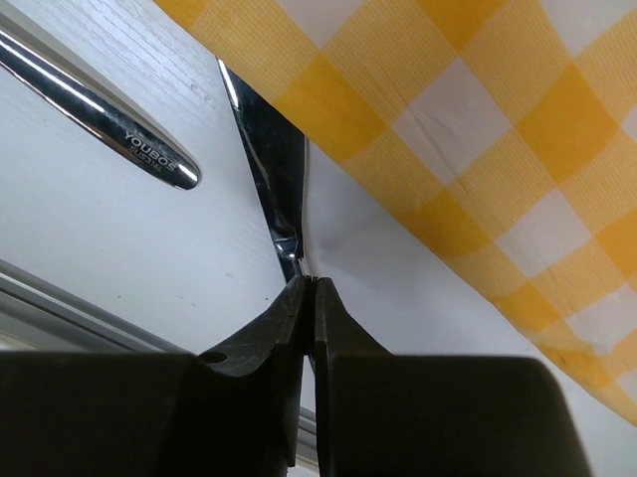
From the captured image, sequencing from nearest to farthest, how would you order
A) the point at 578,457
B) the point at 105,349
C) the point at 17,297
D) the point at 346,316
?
the point at 578,457, the point at 346,316, the point at 17,297, the point at 105,349

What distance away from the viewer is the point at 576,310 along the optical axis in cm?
14.4

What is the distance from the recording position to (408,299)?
17.7 centimetres

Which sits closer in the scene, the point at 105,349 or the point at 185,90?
the point at 185,90

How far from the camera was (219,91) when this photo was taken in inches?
4.81

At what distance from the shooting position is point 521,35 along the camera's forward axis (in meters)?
0.102

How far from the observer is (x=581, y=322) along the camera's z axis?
14.7 cm

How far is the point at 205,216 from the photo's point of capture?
15.1 centimetres

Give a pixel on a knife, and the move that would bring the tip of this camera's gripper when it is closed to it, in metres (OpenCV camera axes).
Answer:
[267, 164], offset (-0.015, -0.043, -0.016)

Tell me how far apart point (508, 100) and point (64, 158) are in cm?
14.7

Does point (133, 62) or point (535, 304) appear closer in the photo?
point (133, 62)

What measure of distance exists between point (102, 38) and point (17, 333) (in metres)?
0.158

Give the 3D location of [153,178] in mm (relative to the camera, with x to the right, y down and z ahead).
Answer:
(-63, -21, 141)

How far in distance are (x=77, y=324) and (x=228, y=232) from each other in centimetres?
10.2

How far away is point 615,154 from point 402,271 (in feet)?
0.276

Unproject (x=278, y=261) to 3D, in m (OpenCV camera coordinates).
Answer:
(-0.021, 0.011, 0.164)

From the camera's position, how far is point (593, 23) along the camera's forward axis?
10.4 centimetres

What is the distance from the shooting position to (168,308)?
0.603 ft
